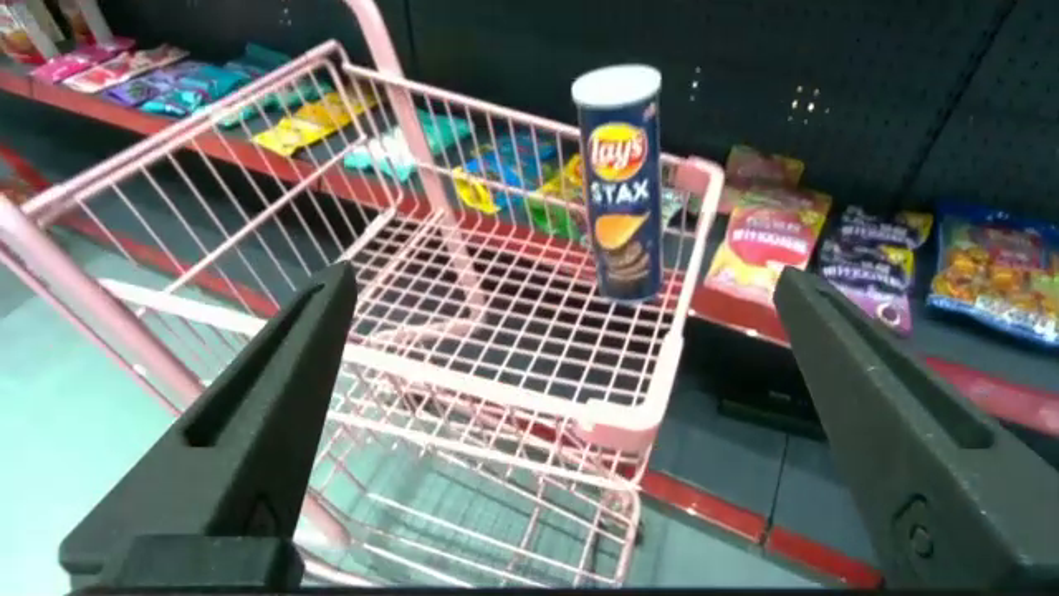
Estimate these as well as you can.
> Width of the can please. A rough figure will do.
6 centimeters
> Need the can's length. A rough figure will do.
21 centimeters
